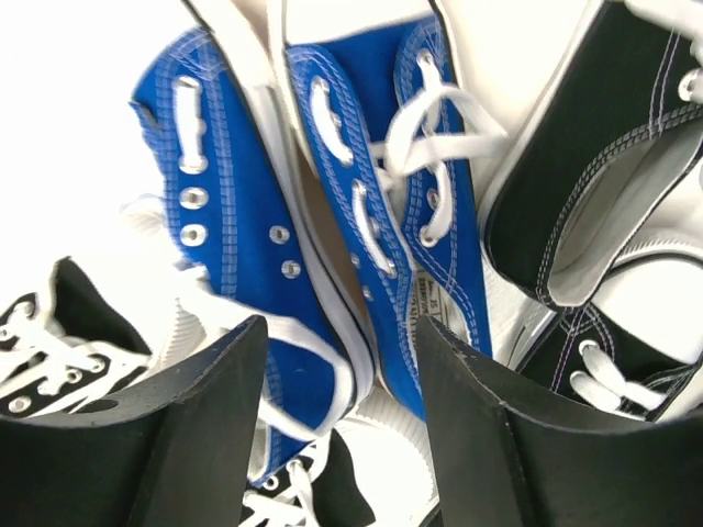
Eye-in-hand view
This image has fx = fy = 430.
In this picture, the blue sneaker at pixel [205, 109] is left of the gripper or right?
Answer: left
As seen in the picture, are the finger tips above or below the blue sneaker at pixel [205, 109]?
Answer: below
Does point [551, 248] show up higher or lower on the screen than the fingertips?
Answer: higher
